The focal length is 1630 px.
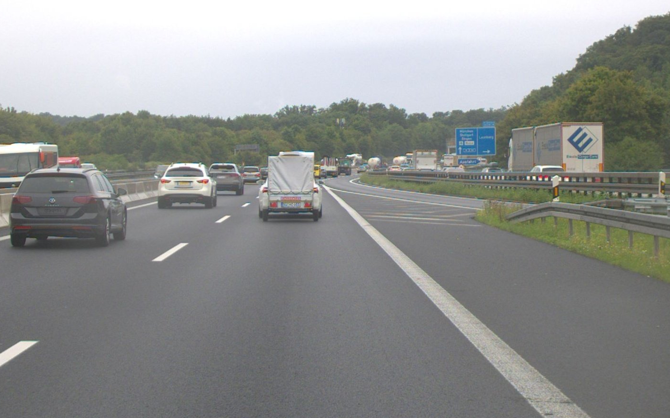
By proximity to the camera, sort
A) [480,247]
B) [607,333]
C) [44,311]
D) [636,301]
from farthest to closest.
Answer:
[480,247], [636,301], [44,311], [607,333]

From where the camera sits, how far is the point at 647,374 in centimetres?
1192

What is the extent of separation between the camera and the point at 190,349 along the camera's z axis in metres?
13.5

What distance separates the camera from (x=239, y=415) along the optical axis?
393 inches

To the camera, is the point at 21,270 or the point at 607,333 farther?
the point at 21,270

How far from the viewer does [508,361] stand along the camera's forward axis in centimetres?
1294

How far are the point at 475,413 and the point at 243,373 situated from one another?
2379 mm

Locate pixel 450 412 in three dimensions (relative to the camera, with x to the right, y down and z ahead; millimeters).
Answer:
(721, 1261, 10214)

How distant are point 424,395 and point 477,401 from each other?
434 mm

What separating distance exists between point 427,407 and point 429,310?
6928 mm

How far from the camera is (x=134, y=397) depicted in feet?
35.2

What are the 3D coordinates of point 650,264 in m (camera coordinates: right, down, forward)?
(4.76, 0.83, 24.68)

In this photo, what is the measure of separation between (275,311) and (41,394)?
6.23 metres

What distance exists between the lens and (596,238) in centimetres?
3204

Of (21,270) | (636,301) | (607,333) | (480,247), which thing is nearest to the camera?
(607,333)

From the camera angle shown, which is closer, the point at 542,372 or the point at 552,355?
the point at 542,372

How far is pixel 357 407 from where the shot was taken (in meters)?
10.4

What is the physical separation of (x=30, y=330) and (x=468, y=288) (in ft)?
21.9

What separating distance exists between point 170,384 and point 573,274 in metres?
12.7

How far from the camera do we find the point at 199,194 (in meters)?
57.1

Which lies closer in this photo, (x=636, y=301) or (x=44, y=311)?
(x=44, y=311)

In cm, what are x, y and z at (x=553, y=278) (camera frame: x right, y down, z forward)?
(295, 94, 2207)

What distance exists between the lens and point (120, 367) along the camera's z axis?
12.4 metres
